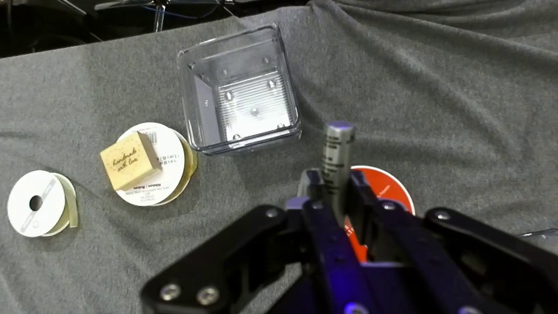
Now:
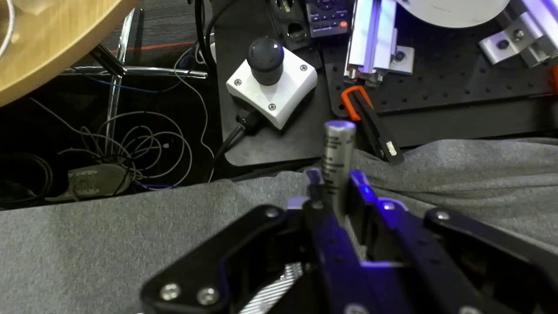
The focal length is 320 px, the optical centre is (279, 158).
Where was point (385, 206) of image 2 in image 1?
on the gripper
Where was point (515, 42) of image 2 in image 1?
out of view
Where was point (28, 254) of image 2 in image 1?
[67, 83]
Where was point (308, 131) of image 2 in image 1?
out of view
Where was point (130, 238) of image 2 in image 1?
[146, 68]
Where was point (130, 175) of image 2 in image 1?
hidden
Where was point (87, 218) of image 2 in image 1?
[112, 53]
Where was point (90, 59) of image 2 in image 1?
out of view
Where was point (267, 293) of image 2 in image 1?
[258, 101]
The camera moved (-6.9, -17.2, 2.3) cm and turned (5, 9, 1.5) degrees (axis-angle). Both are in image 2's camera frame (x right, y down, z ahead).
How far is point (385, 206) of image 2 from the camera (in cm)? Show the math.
In image 1: it moves with the camera, so can't triangulate
Depth ≈ 12.6 cm
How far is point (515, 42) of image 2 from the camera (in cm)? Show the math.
In image 1: out of view, so can't triangulate
Depth ≈ 39.1 cm
